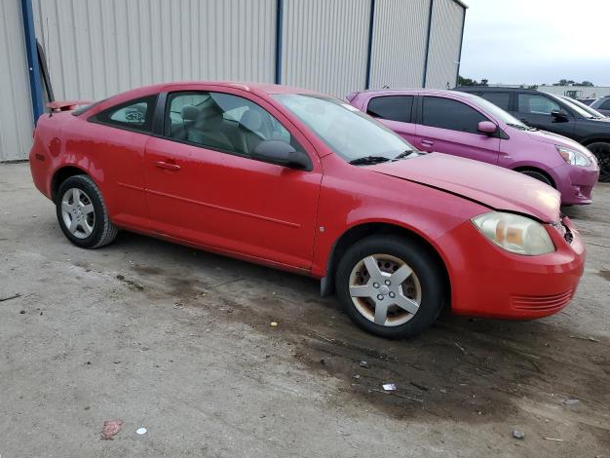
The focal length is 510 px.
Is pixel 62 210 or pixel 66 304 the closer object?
pixel 66 304

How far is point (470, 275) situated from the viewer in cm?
303

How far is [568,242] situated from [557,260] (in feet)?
1.01

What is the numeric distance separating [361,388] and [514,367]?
103 centimetres

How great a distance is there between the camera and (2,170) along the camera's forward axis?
7771 mm

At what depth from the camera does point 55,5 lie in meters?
8.16

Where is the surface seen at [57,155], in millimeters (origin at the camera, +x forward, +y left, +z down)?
(4603, 2233, -662)

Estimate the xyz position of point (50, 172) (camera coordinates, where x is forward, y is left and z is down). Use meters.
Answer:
(4.66, 2.32, -0.51)

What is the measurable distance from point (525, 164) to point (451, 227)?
4447 mm

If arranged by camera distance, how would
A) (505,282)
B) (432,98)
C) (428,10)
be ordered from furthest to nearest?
(428,10), (432,98), (505,282)

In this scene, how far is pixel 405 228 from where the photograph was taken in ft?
10.4

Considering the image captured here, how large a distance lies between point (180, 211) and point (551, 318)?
298 centimetres

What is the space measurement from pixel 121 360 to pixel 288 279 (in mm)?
1666

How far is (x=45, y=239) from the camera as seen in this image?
193 inches

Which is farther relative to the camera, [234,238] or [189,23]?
[189,23]

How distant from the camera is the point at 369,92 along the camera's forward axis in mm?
8090

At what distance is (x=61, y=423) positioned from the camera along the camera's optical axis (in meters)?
2.39

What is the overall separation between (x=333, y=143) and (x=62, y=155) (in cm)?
253

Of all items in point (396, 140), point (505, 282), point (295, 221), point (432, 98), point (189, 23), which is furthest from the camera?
point (189, 23)

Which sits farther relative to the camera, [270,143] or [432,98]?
[432,98]

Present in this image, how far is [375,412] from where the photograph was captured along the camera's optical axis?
2613 mm

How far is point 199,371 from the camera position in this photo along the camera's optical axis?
2868mm

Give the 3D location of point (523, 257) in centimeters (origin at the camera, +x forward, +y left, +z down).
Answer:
(298, -128, 17)
